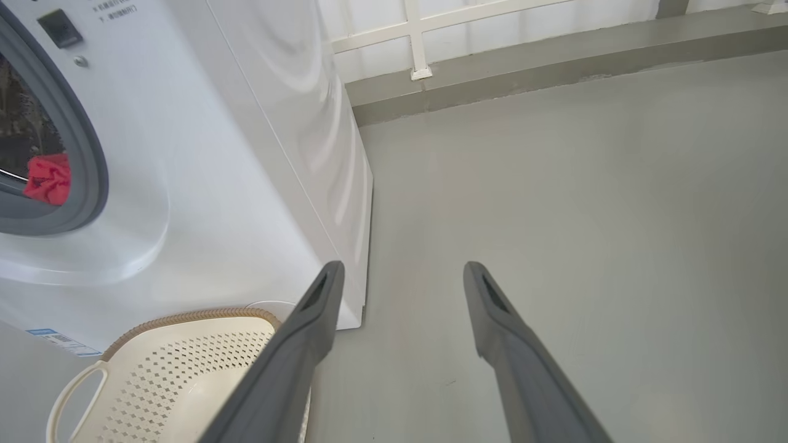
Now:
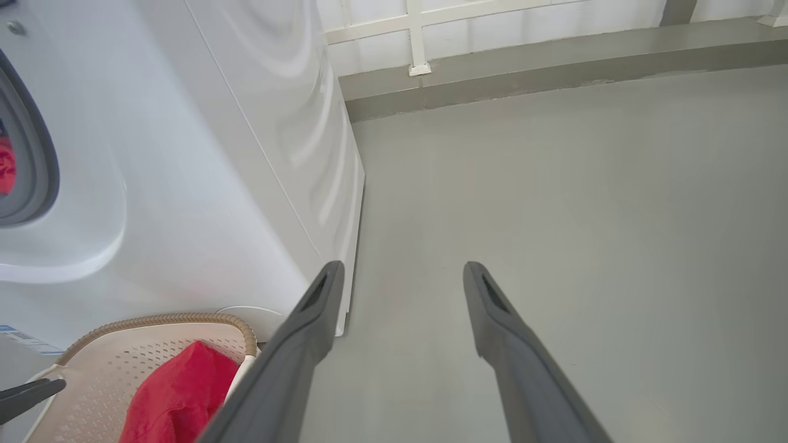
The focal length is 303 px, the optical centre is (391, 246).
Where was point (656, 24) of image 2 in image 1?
[652, 17]
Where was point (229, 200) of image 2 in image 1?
[261, 203]
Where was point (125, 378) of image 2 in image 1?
[161, 373]
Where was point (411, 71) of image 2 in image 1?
[413, 75]
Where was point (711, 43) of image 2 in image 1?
[707, 33]
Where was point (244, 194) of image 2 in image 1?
[274, 196]
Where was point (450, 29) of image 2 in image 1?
[450, 33]
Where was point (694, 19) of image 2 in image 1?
[690, 11]
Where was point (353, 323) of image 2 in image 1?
[369, 316]
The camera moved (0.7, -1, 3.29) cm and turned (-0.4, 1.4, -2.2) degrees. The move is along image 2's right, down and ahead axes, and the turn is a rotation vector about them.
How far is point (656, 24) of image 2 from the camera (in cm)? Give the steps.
In image 1: (652, 17)
Lens distortion: too large to triangulate
Estimated depth ≈ 104.4 cm
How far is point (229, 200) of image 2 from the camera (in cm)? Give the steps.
In image 1: (261, 203)
Lens distortion: small
With the camera's turn undone = (261, 203) rotated by (0.4, -1.4, 2.2) degrees = (254, 195)
Shift in x = 254 − 229 = 25 px
Pixels from centre = 254 − 391 = -137 px
Depth = (focal length × move right − pixels from centre × move ahead) ÷ shift = (303 × 0.7 − (-137) × 3.29) ÷ 25 = (212.1 − (-450.73)) ÷ 25 = 662.83 ÷ 25 = 26.5 cm
